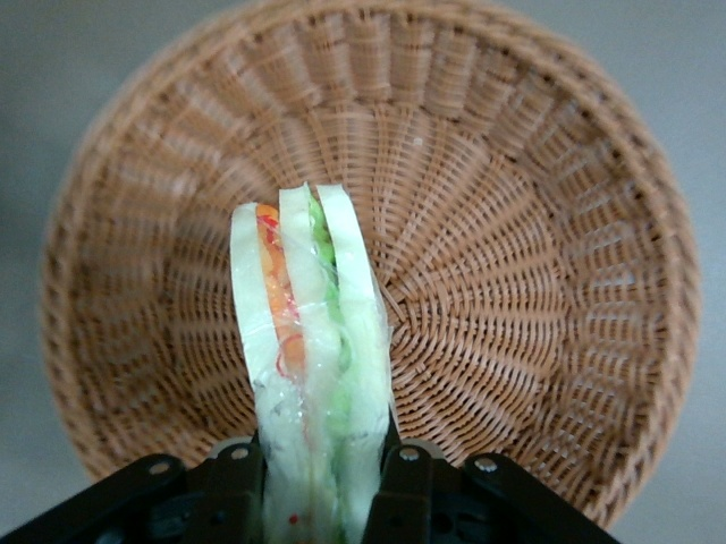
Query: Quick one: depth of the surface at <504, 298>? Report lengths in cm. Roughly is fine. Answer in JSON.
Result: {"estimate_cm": 23}
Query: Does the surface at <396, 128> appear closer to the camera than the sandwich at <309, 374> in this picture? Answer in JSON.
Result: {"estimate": false}
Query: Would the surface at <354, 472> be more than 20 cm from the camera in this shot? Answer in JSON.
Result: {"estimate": false}
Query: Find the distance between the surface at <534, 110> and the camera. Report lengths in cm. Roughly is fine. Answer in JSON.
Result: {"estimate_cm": 20}
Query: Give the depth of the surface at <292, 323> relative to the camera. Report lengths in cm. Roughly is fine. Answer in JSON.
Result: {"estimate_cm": 14}
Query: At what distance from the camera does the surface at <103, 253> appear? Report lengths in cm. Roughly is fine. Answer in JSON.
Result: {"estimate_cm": 20}
